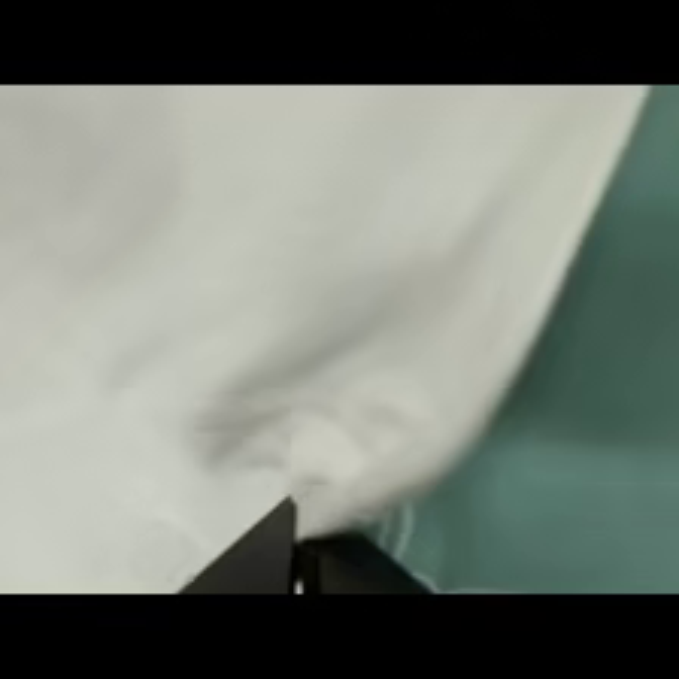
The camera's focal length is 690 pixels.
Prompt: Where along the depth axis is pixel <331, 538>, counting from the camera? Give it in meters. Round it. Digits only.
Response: 0.16

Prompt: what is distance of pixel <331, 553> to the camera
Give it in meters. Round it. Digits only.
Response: 0.15

